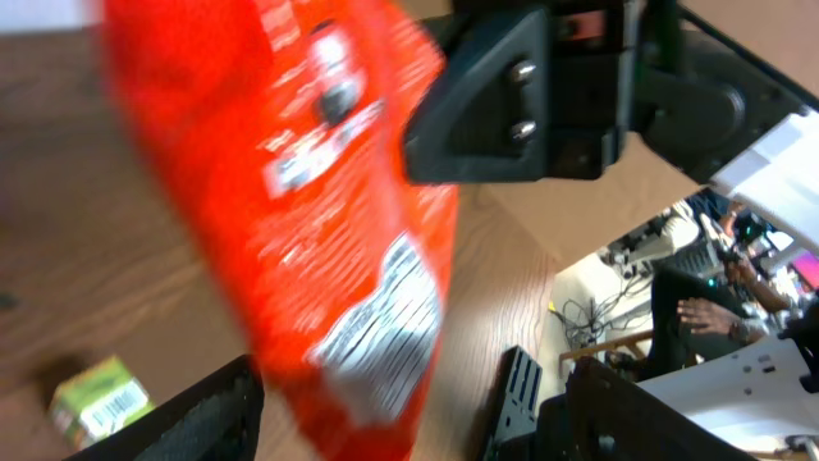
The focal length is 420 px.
- What left/right and up/down correction puts the bag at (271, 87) dead ahead of the jaws?
- Left: 2.6 cm; up: 6.2 cm.
- By how much should the gripper move forward to bring its tips level with the bag?
- 1.4 cm.
